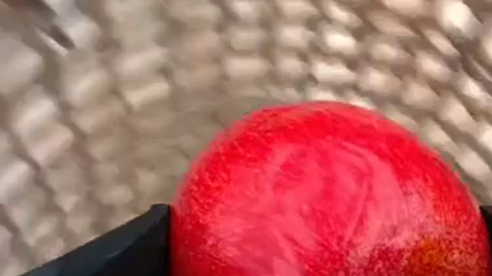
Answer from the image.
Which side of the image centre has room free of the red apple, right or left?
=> Left
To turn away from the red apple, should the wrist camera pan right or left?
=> Left
